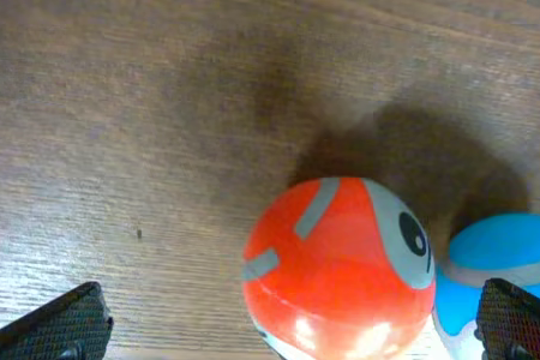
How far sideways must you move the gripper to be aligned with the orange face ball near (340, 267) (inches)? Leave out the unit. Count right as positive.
0.5
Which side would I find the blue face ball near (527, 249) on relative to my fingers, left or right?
right
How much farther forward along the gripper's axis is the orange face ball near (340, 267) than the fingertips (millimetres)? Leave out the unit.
6
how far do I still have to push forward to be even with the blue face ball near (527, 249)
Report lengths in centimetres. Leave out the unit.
2.1
